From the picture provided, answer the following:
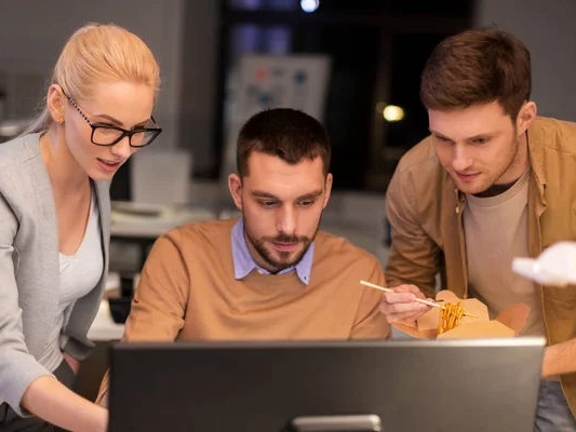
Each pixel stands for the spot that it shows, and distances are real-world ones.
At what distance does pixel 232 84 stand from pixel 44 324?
6967 mm

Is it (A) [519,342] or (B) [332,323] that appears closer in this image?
(A) [519,342]

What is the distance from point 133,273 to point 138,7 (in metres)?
5.50

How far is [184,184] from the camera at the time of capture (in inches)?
258

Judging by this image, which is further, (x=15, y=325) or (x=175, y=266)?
(x=175, y=266)

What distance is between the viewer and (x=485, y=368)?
1.04 metres

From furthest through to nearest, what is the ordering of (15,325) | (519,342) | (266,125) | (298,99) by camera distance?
(298,99) → (266,125) → (15,325) → (519,342)

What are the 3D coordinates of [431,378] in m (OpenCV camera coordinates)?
(0.18, 0.21, 1.03)

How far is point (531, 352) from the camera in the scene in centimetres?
106

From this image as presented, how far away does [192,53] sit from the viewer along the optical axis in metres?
8.17

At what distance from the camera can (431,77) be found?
168cm

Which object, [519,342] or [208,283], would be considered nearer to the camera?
[519,342]

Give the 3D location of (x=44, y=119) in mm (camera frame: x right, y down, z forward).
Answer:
(-510, -203, 1696)

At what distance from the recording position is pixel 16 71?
7.22m

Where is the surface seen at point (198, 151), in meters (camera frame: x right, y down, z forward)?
(-0.92, -0.66, 8.32)

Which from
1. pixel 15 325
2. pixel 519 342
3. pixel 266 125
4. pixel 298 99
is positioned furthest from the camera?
pixel 298 99

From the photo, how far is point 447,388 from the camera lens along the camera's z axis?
1.04m

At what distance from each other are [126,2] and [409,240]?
250 inches

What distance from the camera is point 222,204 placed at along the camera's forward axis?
21.4 feet

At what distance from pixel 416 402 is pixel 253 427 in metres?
0.21

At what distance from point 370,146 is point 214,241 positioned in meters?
6.75

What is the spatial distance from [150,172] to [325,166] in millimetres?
4894

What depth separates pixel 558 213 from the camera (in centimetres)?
180
